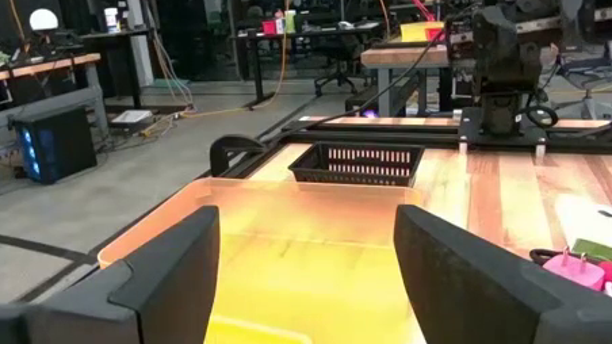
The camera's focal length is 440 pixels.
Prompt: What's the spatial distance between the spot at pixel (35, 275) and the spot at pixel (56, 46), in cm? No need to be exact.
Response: 211 cm

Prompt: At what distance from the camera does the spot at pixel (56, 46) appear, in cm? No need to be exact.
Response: 321 cm

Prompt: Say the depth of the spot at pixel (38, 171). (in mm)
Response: 2818 mm

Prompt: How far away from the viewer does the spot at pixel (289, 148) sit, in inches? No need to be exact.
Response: 32 in

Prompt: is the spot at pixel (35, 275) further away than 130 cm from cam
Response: Yes

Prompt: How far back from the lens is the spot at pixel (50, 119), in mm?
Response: 2819 mm

